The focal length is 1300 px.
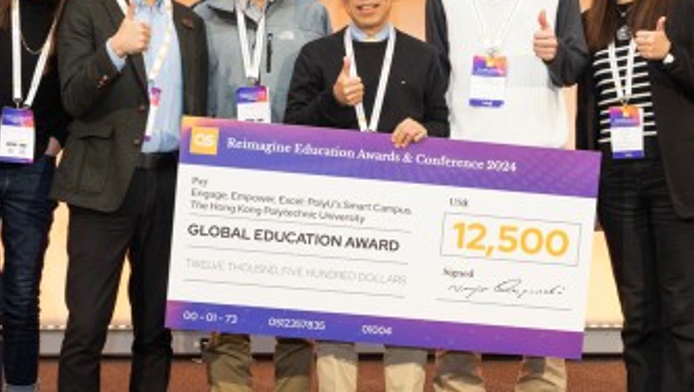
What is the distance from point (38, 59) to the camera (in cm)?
372

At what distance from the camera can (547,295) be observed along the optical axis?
12.1ft

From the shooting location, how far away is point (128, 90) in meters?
3.60

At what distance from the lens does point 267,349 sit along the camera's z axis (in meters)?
6.17

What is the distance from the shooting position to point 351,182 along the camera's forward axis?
364 centimetres

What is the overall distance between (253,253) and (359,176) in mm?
366

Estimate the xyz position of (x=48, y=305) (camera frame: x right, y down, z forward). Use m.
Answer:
(-1.41, 0.52, 6.22)

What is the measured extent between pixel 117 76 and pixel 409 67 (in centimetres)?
82

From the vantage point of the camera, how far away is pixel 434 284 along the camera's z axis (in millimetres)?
3658

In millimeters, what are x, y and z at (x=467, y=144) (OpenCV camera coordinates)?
(337, -143, 3624)

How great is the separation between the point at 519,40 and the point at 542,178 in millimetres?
430

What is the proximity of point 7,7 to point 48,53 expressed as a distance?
0.18 m

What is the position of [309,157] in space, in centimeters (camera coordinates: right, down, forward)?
(-10, -11, 363)

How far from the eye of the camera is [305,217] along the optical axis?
12.0ft

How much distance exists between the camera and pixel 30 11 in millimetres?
3765

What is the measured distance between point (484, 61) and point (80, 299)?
1.32 metres

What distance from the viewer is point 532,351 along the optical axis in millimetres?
3671

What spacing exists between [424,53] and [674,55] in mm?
700
